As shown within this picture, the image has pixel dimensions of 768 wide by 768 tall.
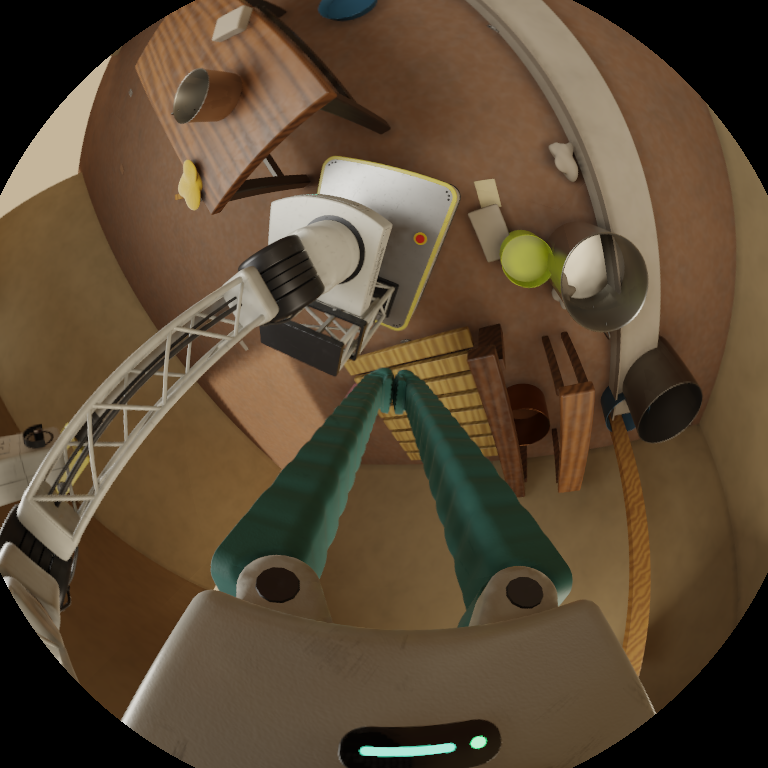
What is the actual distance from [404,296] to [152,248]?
8.638ft

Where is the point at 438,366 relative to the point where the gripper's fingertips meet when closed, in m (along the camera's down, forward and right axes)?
(-0.105, 1.121, 0.295)

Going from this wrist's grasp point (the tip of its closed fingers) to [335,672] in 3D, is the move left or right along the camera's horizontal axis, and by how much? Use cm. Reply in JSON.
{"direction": "left", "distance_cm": 1.7}

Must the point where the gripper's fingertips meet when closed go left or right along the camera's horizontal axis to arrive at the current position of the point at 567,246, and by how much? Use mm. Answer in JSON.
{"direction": "right", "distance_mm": 629}

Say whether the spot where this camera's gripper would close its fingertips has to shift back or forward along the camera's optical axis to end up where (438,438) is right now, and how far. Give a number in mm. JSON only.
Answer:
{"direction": "back", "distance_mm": 165}

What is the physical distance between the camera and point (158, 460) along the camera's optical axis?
2.293m

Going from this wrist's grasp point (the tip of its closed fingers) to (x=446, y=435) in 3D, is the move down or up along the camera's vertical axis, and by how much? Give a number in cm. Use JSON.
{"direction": "down", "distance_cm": 2.2}

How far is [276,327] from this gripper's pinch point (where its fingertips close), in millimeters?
538

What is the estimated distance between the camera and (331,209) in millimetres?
553

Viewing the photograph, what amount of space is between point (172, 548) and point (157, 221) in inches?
148.20

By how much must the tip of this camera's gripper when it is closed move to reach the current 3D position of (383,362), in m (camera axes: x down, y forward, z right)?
(-0.135, 1.236, -0.014)

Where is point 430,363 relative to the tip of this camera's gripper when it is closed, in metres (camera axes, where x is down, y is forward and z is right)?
(-0.122, 1.126, 0.250)

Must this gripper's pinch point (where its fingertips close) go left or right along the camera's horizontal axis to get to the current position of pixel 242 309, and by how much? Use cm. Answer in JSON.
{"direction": "left", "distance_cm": 28.3}

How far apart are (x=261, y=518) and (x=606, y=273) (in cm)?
140.5

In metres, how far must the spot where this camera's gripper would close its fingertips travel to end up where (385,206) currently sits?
0.786

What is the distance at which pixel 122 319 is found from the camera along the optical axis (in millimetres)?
2037

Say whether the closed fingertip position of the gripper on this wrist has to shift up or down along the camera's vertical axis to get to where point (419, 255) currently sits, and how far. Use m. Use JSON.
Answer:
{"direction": "up", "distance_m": 0.477}

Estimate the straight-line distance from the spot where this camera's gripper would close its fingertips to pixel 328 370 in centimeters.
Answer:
47.8

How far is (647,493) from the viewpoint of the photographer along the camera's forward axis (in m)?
0.973

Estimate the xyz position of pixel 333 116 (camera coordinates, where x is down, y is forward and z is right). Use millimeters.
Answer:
(-1231, 709, -232)
